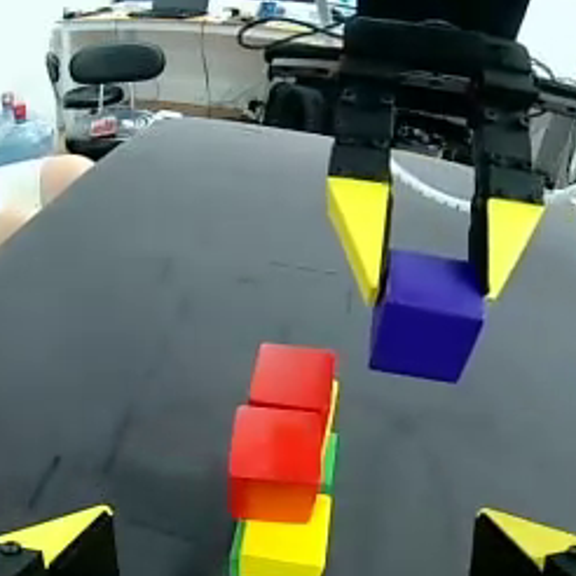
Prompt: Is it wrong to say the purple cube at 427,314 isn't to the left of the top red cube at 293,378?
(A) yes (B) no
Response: (B) no

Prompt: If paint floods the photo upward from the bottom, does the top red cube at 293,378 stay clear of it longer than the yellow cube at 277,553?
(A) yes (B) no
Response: (A) yes

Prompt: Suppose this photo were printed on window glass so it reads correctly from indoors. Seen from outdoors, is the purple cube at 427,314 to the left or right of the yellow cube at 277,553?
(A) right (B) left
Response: (B) left

